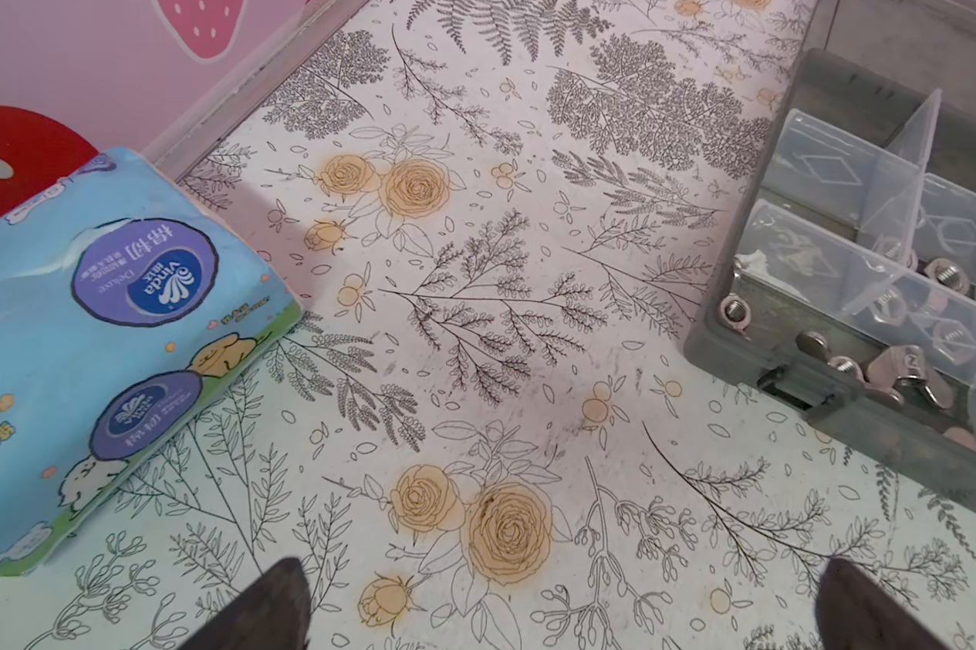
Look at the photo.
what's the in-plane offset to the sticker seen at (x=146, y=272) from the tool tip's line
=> 15.8 cm to the left, 0.4 cm up
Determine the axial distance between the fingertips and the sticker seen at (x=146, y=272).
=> 12.1 cm
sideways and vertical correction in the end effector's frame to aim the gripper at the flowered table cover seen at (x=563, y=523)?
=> 0.1 cm to the right, 10.6 cm down
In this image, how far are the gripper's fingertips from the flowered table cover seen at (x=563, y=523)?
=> 14.9 cm
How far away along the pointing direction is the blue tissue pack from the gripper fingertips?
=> 9.2 cm
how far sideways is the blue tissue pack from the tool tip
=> 17.9 cm to the left
